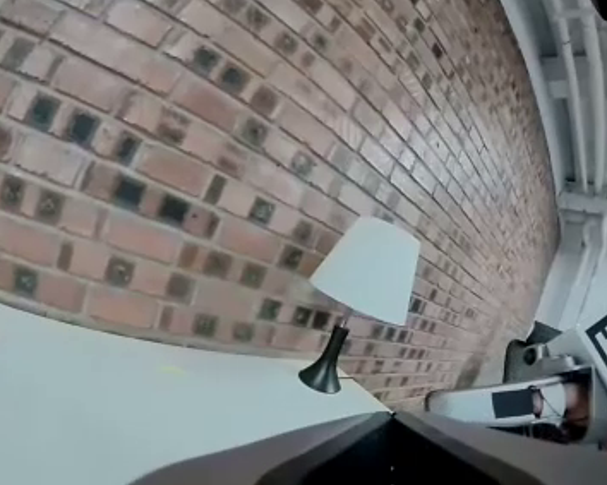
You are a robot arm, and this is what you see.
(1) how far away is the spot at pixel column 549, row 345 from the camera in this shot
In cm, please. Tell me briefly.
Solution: I'd estimate 14.9 centimeters.
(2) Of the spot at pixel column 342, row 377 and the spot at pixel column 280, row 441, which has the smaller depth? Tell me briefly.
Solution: The spot at pixel column 280, row 441 is nearer.
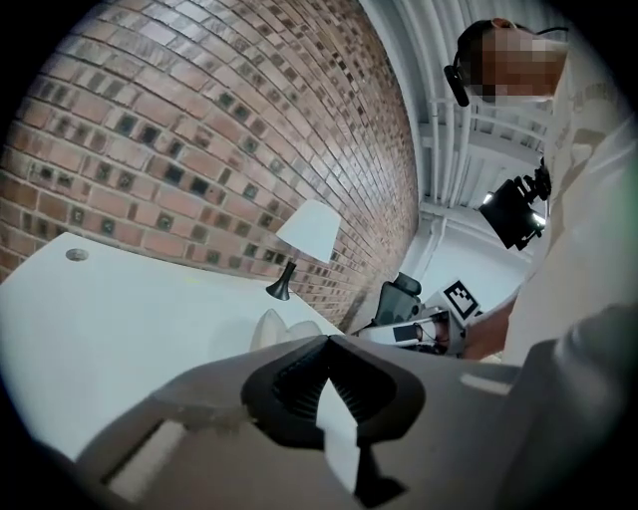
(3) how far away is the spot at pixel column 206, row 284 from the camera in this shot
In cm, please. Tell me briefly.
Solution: I'd estimate 35.1 centimeters.
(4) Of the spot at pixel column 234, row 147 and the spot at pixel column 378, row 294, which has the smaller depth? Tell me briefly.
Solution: The spot at pixel column 234, row 147 is nearer.
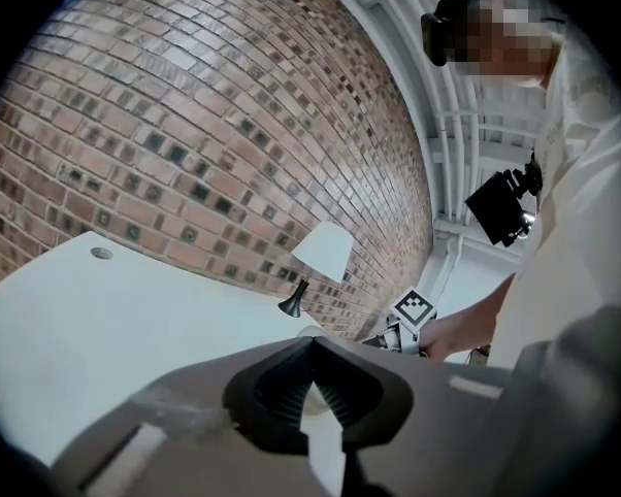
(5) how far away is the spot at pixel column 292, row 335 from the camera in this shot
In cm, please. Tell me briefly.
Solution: I'd estimate 40.4 centimeters.
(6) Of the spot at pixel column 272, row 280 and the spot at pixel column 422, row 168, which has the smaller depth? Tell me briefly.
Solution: The spot at pixel column 272, row 280 is nearer.
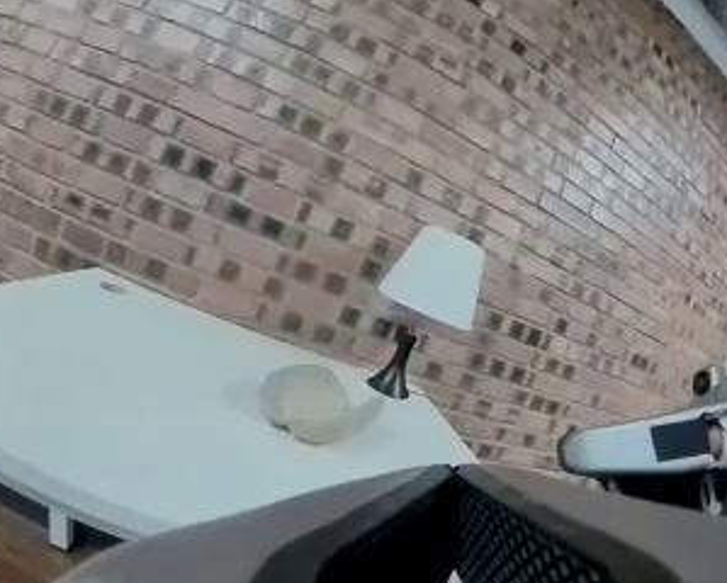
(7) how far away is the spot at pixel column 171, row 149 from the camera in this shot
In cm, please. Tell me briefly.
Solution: I'd estimate 75.1 centimeters.
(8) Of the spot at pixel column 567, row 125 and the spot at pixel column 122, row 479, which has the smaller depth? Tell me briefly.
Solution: The spot at pixel column 122, row 479 is nearer.
